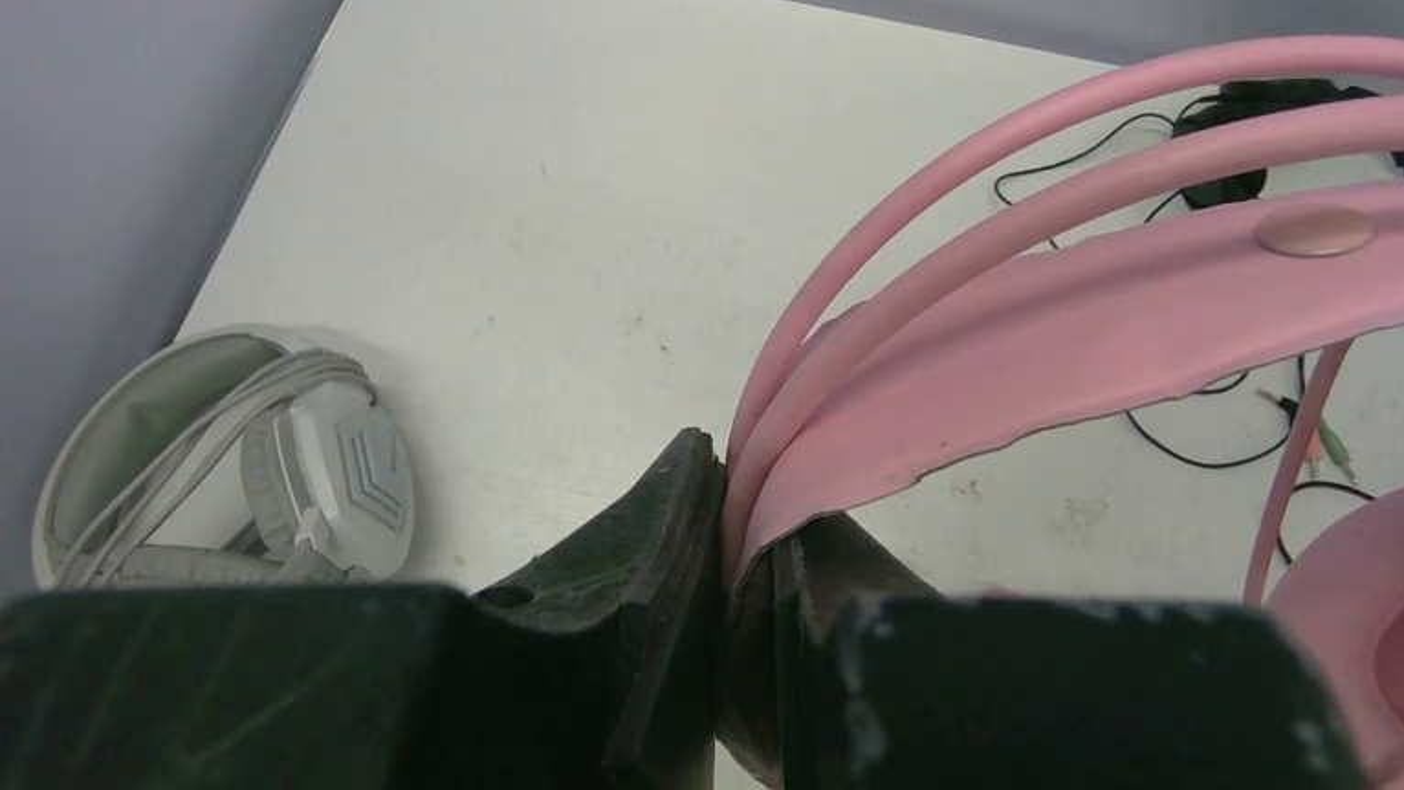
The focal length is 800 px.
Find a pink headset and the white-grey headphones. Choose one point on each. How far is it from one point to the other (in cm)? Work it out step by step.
Pink headset: pixel (1007, 345), depth: about 9.4 cm
White-grey headphones: pixel (169, 510), depth: about 37.8 cm
Gap in the image plane: about 32.7 cm
Depth gap = 37.8 - 9.4 = 28.4 cm
Distance = sqrt(gap in the image plane^2 + depth gap^2) = sqrt(32.7^2 + 28.4^2) = 43.3 cm
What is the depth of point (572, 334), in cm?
51.5
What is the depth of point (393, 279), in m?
0.52
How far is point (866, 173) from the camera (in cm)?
56.1
